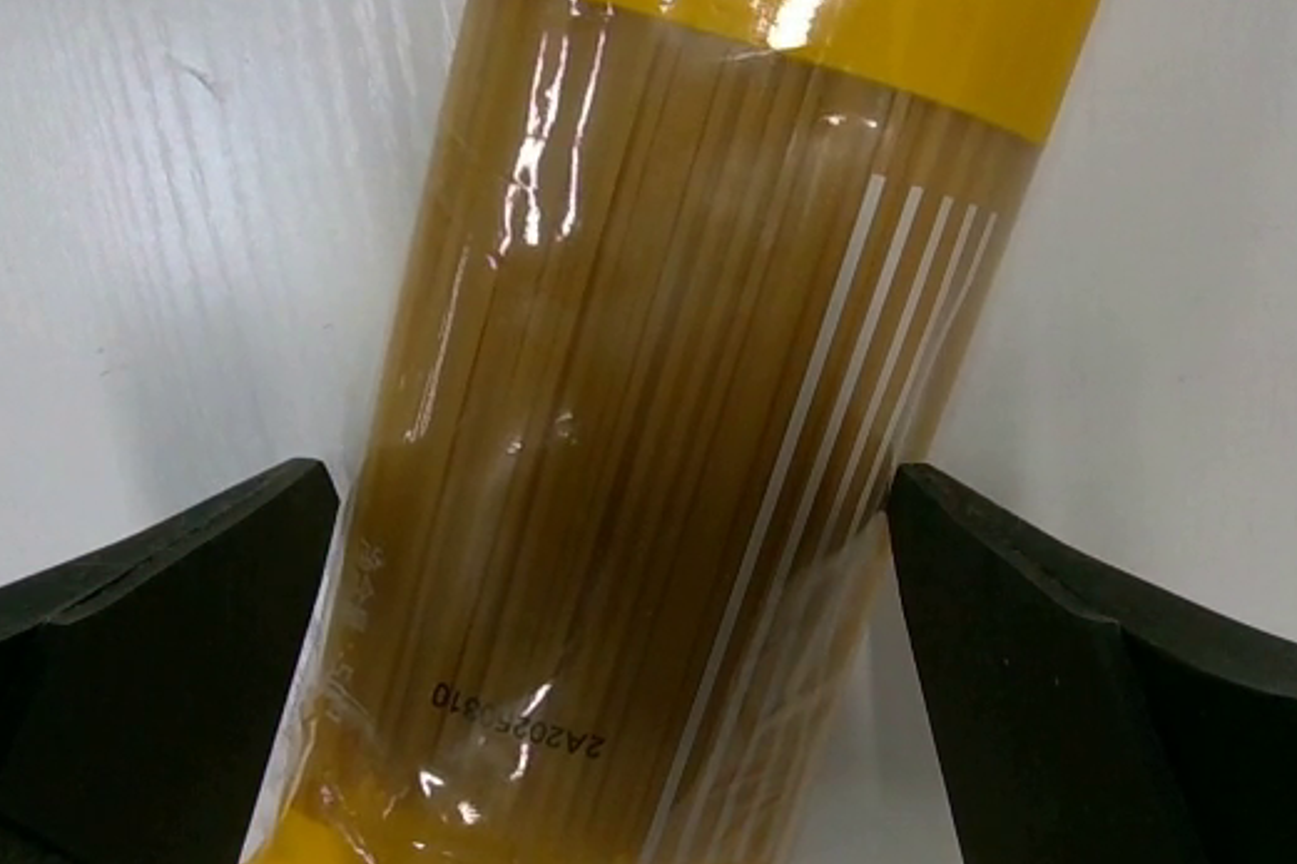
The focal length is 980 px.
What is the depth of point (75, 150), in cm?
14.6
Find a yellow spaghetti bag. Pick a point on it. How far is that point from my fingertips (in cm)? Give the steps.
Where the fingertips would meet: pixel (606, 484), depth ≈ 14.9 cm
Yellow spaghetti bag: pixel (775, 23), depth ≈ 11.9 cm
Ahead = object depth − fingertip depth = 11.9 − 14.9 = -3.0 cm
Right of the fingertips ≈ 2.2 cm
Down from the fingertips ≈ -6.0 cm
Total distance = √(ahead² + right² + down²) = √((-3.0)² + 2.2² + (-6.0)²) = 7.1 cm
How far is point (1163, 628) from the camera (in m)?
0.083
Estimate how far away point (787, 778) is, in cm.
15.3
